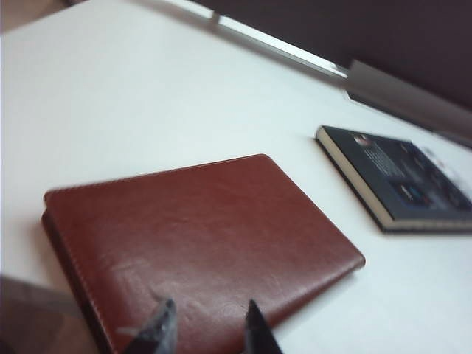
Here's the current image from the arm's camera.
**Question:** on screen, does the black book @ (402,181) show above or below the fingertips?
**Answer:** Above.

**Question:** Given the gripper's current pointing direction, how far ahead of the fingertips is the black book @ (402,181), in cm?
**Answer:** 32 cm.

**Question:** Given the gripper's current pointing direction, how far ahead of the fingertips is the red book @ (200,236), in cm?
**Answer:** 13 cm.

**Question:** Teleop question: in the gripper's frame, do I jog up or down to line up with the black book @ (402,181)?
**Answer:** Down.

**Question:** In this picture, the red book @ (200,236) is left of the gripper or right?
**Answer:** Left.

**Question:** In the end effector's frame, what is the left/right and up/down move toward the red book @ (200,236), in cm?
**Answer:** Left: 2 cm, down: 8 cm.

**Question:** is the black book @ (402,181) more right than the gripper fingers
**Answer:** Yes.

